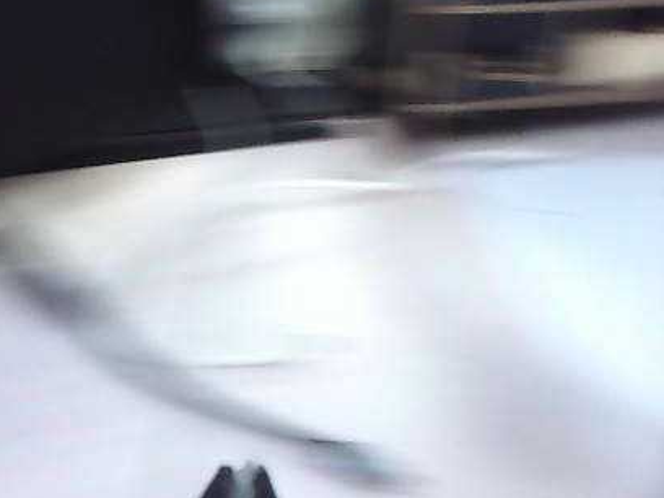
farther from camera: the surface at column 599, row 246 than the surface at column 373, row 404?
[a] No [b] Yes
b
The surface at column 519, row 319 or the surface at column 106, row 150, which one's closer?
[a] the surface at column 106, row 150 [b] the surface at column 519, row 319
b
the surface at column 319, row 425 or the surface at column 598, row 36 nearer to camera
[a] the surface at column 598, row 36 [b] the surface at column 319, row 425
b
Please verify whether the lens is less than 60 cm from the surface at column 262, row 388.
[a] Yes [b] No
a
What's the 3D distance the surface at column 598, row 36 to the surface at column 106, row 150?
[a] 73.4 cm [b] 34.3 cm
b
